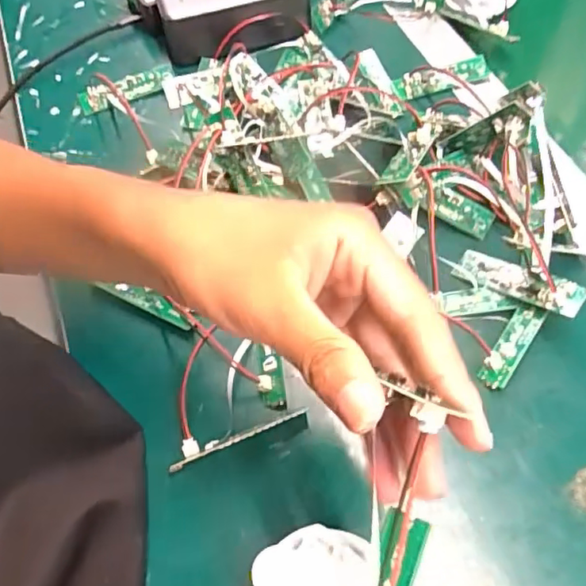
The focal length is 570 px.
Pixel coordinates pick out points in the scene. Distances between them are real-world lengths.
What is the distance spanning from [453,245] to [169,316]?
19.8cm

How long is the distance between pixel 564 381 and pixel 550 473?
55 millimetres

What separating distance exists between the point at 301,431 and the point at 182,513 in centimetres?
8.1

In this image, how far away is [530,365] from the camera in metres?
0.34

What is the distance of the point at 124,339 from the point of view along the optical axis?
37.8 centimetres

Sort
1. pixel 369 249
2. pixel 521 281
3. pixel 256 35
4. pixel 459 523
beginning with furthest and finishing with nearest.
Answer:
pixel 256 35 > pixel 521 281 > pixel 459 523 > pixel 369 249

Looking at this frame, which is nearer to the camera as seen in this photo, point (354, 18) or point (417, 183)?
point (417, 183)

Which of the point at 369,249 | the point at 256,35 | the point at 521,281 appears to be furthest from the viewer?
the point at 256,35

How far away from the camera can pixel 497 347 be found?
34.1cm

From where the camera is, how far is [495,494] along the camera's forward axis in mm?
310

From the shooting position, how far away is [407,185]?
369 millimetres

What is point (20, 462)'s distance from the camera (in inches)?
11.07

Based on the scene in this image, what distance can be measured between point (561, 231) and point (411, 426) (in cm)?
26.1

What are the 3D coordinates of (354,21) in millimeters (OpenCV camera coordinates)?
(55, -239, 495)

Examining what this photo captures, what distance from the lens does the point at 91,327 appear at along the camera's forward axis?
37.9 centimetres

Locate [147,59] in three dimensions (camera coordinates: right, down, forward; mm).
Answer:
(-131, -211, 509)

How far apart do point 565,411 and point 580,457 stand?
0.085 feet

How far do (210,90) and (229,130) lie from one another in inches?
4.33

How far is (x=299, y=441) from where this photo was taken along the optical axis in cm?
33.9

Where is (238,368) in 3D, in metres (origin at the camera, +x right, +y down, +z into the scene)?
(-0.032, 0.044, 0.336)

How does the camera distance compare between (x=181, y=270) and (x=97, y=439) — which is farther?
(x=97, y=439)

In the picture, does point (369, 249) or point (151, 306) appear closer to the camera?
point (369, 249)

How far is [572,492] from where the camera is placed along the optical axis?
1.013 ft
